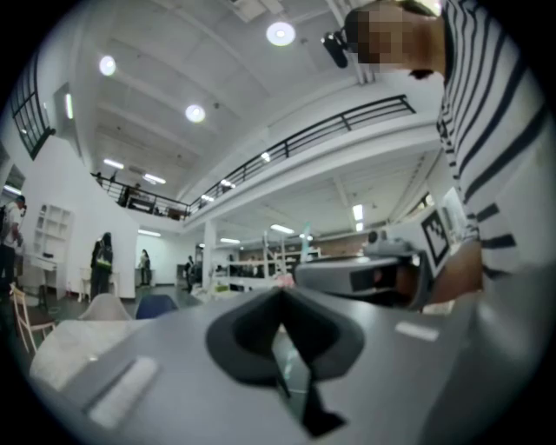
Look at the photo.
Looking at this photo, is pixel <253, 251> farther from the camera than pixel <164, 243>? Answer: yes
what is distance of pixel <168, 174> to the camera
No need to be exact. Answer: 587cm.
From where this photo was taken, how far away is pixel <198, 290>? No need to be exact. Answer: It's roughly 242cm from the lens.
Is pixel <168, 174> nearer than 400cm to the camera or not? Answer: no
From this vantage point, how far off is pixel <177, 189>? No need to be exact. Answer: Somewhere near 689cm.
